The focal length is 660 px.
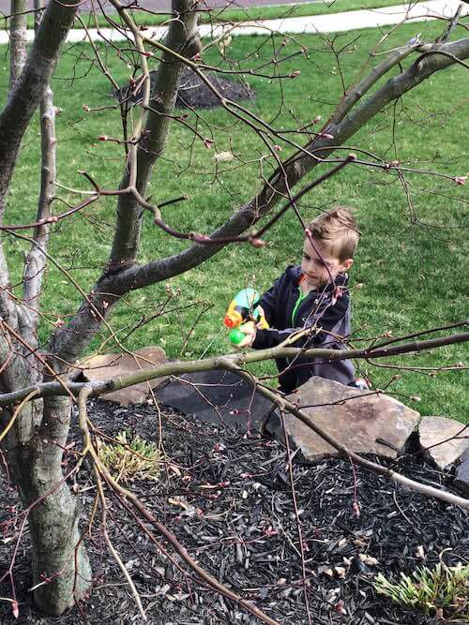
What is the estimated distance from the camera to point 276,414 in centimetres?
358

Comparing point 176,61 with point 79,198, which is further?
point 79,198

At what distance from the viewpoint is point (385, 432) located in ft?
11.5

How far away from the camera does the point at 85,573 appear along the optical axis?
2.71 m

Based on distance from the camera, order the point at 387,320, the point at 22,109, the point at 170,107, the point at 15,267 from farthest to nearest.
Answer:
the point at 15,267
the point at 387,320
the point at 170,107
the point at 22,109

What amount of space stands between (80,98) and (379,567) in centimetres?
1059

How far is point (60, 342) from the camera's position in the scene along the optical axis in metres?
2.53

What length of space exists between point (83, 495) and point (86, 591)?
0.62 metres

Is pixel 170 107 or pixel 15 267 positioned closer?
pixel 170 107

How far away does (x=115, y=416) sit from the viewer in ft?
12.5

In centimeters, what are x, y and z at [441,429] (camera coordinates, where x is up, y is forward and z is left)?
(-63, 355, -111)

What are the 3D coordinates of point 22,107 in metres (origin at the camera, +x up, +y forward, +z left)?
(0.57, 1.83, 0.59)

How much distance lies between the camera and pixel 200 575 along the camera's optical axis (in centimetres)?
139

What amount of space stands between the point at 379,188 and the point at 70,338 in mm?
5976

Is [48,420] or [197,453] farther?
[197,453]

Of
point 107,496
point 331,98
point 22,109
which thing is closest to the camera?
point 22,109

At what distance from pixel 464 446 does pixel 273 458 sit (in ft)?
3.30

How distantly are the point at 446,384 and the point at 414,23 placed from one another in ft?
41.0

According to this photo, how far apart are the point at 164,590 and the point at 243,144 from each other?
24.2ft

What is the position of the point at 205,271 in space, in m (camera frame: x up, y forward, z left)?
(0.38, 6.07, 0.26)

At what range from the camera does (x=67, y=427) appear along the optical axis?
2.52m

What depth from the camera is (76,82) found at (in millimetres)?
12820

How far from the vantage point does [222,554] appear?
9.52 feet
